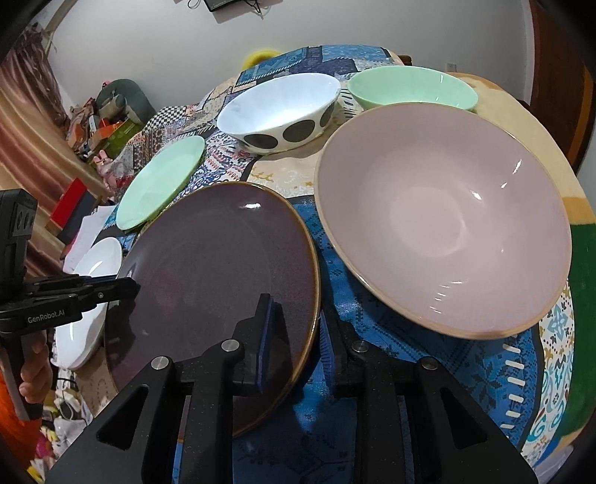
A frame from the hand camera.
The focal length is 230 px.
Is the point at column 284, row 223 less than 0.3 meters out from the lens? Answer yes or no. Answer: yes
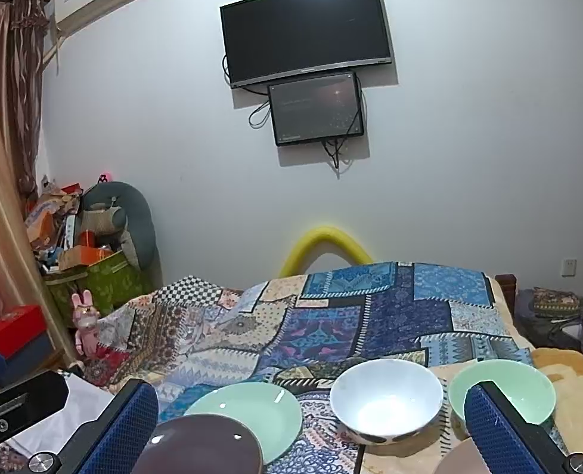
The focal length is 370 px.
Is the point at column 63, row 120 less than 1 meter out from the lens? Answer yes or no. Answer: no
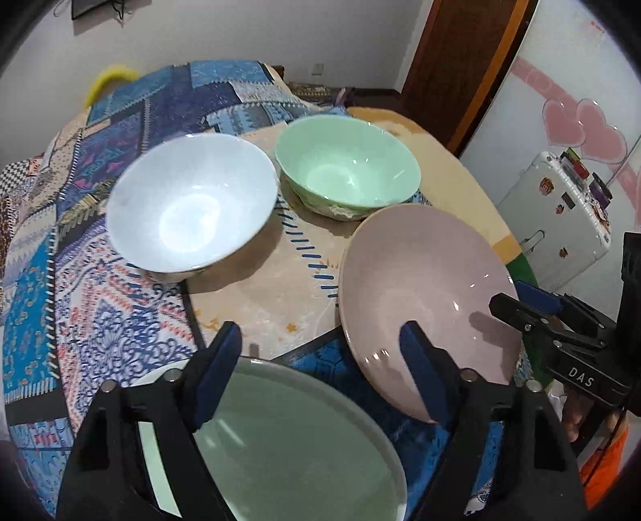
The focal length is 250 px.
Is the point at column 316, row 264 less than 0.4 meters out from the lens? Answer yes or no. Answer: yes
